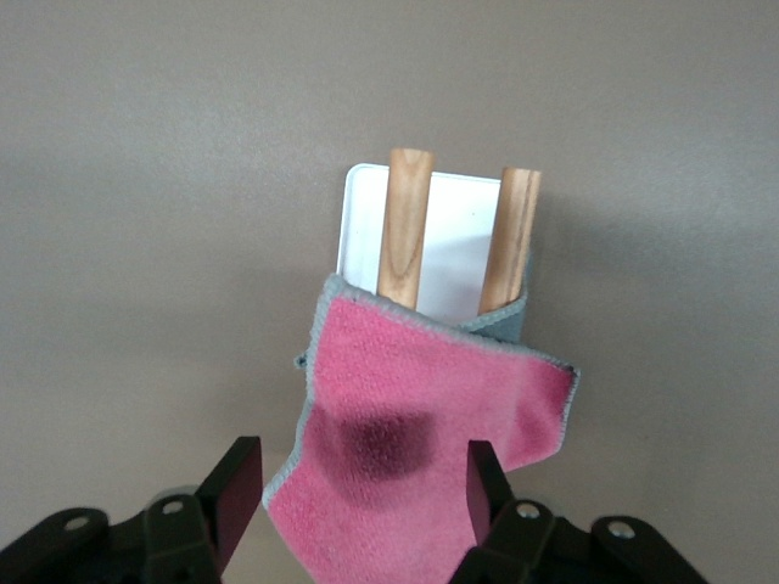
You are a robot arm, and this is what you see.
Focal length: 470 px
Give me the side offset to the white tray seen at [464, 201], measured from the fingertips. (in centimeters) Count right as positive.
+5.2
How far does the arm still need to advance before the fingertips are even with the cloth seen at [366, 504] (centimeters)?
1.2
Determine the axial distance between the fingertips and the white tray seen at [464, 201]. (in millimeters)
122
